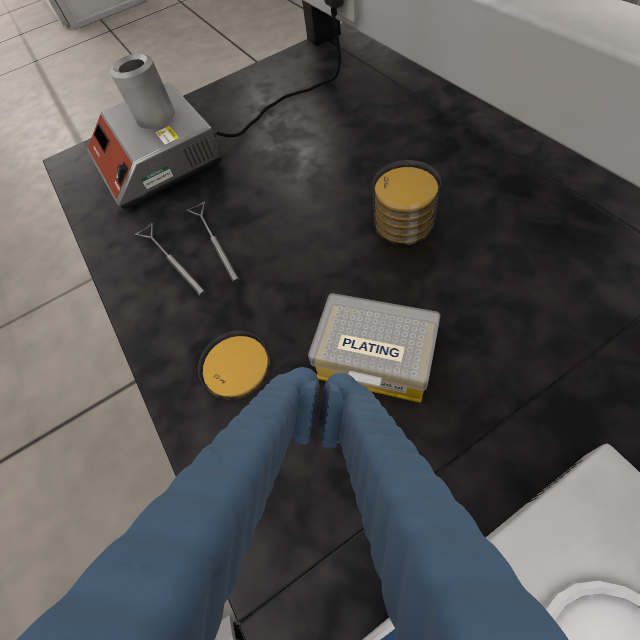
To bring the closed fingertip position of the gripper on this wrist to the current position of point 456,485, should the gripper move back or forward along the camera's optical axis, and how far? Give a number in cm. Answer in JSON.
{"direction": "forward", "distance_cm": 12.7}

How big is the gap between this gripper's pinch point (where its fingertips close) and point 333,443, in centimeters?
3.8

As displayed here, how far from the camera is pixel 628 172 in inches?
18.96

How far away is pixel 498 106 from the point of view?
23.08 inches

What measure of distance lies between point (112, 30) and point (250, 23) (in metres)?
1.133

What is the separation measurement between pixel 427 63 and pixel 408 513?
726 millimetres

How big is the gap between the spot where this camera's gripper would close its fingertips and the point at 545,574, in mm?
230

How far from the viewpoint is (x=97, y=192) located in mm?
756

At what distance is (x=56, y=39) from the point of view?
3.221m

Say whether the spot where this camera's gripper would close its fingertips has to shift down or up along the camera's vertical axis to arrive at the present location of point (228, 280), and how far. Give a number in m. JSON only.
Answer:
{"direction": "up", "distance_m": 0.119}

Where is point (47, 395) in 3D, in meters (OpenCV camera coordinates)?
(-1.014, 0.281, 1.535)

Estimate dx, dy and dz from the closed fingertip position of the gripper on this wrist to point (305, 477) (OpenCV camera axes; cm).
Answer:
(-1.5, 10.9, 15.0)

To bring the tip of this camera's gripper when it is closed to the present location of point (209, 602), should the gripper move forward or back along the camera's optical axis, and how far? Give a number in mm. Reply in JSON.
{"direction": "back", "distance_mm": 206}

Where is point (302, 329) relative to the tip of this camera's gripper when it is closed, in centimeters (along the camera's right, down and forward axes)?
(-2.3, -4.9, 24.9)

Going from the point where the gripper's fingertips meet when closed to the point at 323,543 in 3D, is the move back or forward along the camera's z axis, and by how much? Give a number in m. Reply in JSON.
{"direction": "forward", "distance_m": 0.115}

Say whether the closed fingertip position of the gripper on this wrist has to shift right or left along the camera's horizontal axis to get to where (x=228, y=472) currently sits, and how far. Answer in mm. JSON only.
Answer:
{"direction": "left", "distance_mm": 27}

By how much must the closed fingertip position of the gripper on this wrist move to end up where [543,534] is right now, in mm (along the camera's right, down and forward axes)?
(186, 116, 45)

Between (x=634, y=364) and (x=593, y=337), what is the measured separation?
0.049m

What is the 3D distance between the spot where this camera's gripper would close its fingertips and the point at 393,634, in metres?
0.208

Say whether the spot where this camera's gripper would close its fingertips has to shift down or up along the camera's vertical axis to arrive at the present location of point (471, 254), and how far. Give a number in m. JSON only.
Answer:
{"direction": "up", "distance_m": 0.153}
